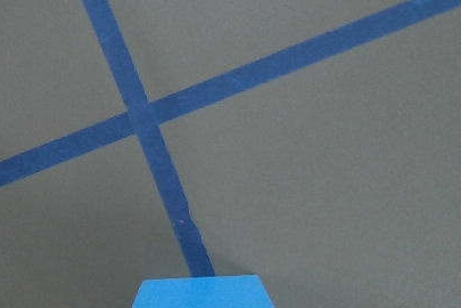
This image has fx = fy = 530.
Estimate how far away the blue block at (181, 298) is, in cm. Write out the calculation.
Actual size ≈ 4.8 cm
Endpoints: (134, 301), (267, 294)
Apparent size = sqrt((267 - 134)^2 + (301 - 294)^2) = 133 px
Depth = focal length * actual size / apparent size = 530 * 4.8 / 133 = 19.1 cm
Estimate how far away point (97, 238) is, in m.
0.226
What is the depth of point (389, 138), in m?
0.222
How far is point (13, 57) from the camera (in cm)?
22.2
